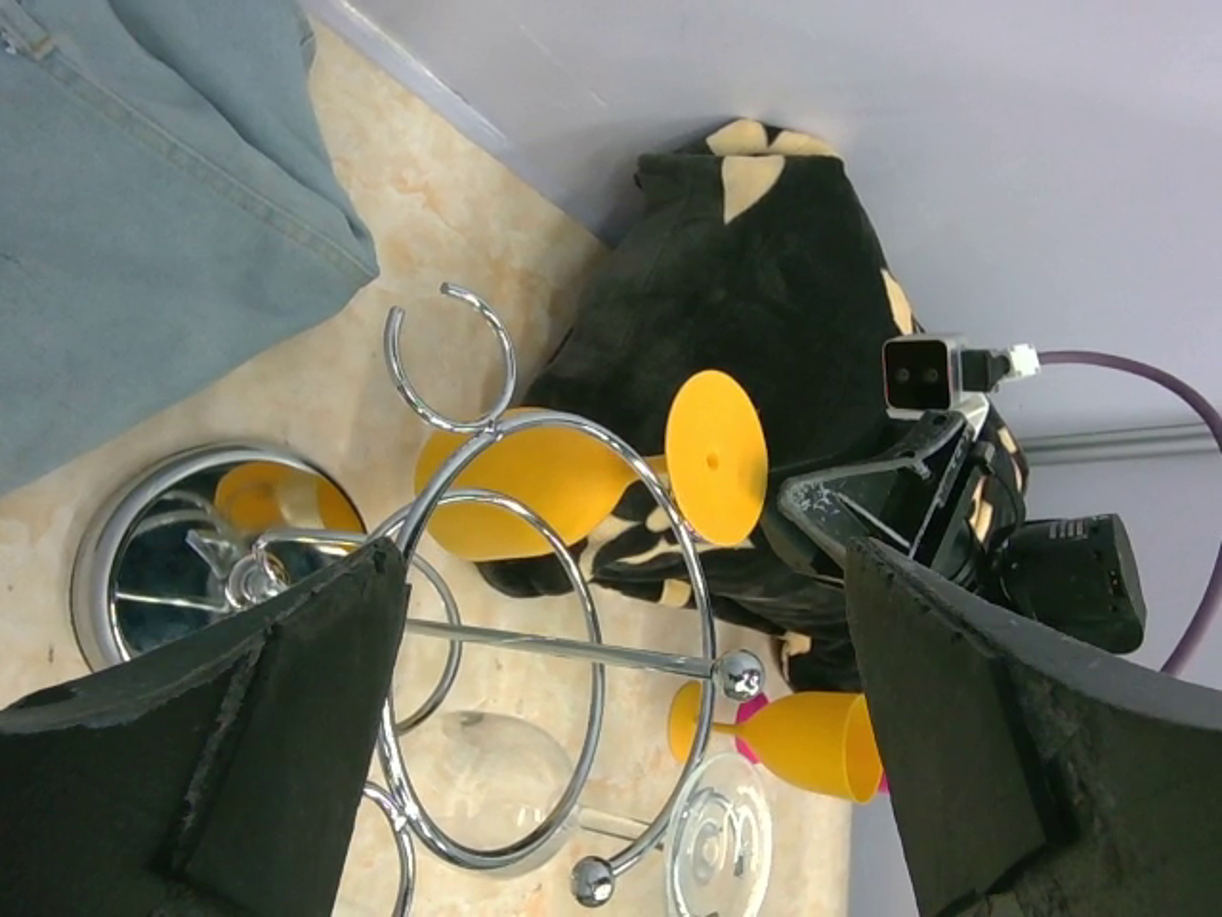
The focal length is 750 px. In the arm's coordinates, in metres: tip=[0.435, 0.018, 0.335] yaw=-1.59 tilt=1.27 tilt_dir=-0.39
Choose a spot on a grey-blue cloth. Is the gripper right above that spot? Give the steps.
Grey-blue cloth: at (180, 228)
Spot straight below the gripper: (144, 596)
Error right in the picture: about -0.015 m, ignoring height (the point only appears right of the landing spot because of the viewpoint)
Error up in the picture: about 0.170 m
Picture right, in the arm's axes = (cos(yaw), sin(yaw)) = (cos(-1.59), sin(-1.59)) = (-0.019, -1.000)
Picture up, in the arm's axes = (-sin(yaw), cos(yaw)) = (1.000, -0.019)
Move = error right * picture right + error up * picture up = -0.015 * (-0.019, -1.000) + 0.170 * (1.000, -0.019) = (0.170, 0.012) m
New position = tip + move = (0.435, 0.018) + (0.170, 0.012) = (0.605, 0.030) m
Length of the move = sqrt(0.170^2 + 0.012^2) = 0.170 m
Lined up (within 0.02 m)? 0.170 >= 0.02, so no
